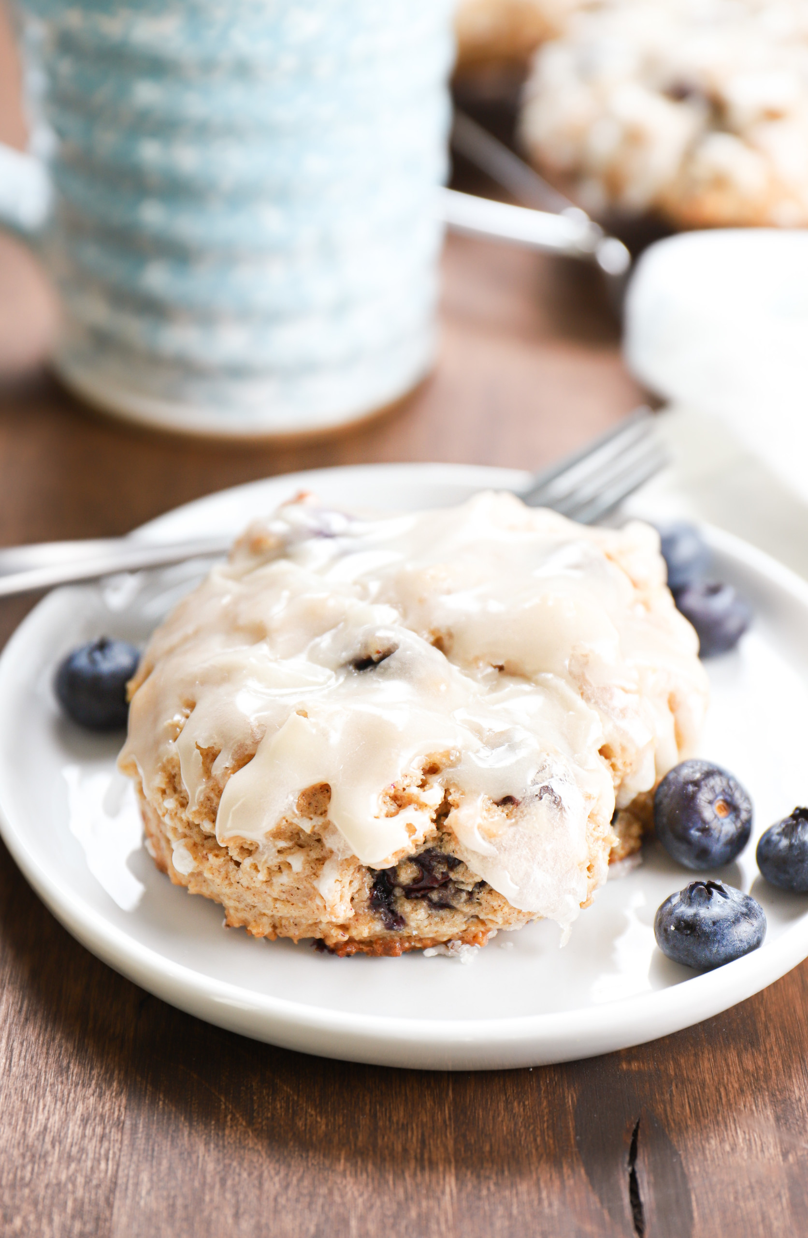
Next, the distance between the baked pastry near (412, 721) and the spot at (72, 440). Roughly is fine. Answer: ~16 centimetres
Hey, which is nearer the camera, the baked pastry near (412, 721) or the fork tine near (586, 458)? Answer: the baked pastry
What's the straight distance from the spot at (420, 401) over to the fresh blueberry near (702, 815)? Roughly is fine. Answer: ~16 centimetres
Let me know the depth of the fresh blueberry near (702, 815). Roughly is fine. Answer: ~24 centimetres
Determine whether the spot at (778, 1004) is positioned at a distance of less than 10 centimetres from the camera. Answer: no
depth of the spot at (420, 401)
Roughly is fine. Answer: ~38 centimetres
